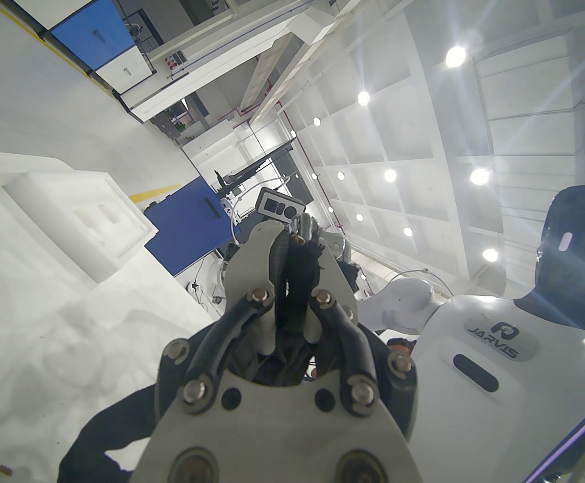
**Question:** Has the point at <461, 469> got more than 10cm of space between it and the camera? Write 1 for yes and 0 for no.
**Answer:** 1

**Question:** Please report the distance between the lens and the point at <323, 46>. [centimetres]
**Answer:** 439.4

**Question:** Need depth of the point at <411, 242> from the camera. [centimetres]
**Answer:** 542.1

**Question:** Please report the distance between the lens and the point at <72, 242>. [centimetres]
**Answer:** 33.6

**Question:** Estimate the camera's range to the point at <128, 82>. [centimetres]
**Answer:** 411.0

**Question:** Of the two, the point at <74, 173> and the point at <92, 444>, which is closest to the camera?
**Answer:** point at <92, 444>

